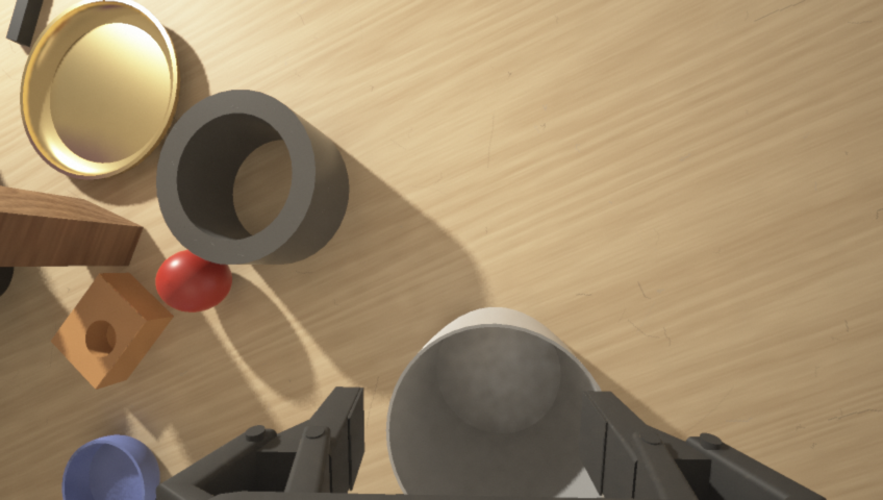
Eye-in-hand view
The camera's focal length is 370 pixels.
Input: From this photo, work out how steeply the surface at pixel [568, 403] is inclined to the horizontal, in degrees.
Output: 86
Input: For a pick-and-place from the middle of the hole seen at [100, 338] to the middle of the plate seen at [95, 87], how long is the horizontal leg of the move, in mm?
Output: 187
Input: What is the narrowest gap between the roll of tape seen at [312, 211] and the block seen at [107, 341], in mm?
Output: 72
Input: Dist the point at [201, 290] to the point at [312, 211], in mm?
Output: 92
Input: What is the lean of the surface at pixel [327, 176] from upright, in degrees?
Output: 0
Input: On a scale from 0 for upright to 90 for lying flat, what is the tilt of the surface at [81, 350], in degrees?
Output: 89
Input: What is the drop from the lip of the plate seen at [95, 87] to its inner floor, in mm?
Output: 9
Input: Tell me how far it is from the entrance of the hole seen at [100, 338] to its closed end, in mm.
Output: 15
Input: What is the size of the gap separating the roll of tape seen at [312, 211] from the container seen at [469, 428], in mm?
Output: 99
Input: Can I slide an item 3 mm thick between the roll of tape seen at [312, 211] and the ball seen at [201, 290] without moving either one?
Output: yes
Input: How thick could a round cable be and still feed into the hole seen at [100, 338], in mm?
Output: 26
